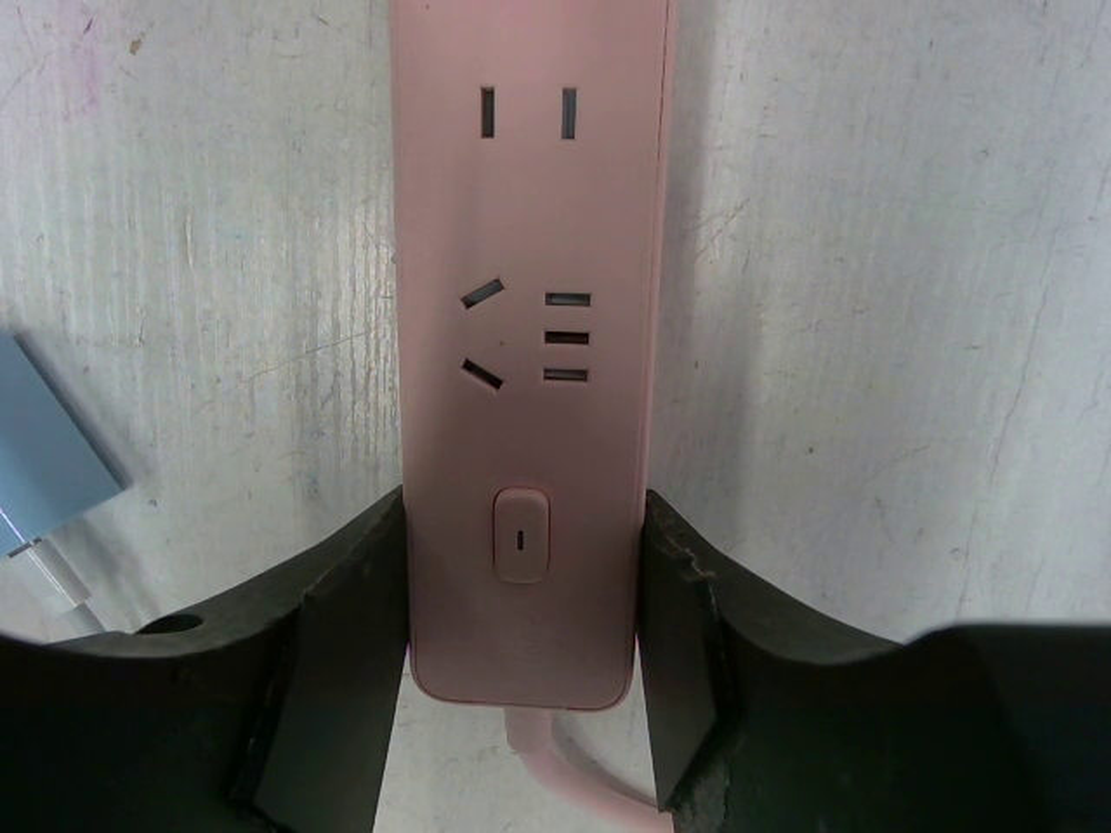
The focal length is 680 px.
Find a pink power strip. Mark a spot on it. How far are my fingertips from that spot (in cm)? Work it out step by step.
Where the fingertips would meet: at (527, 502), depth ≈ 14.9 cm
Pink power strip: at (530, 103), depth ≈ 10.4 cm
Ahead = object depth - fingertip depth = 10.4 - 14.9 = -4.5 cm
Right of the fingertips ≈ 0.2 cm
Down from the fingertips ≈ -6.7 cm
Distance = √(ahead² + right² + down²) = √((-4.5)² + 0.2² + (-6.7)²) = 8.1 cm
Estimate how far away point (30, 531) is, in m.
0.13
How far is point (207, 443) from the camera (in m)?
0.15
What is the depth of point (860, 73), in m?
0.12
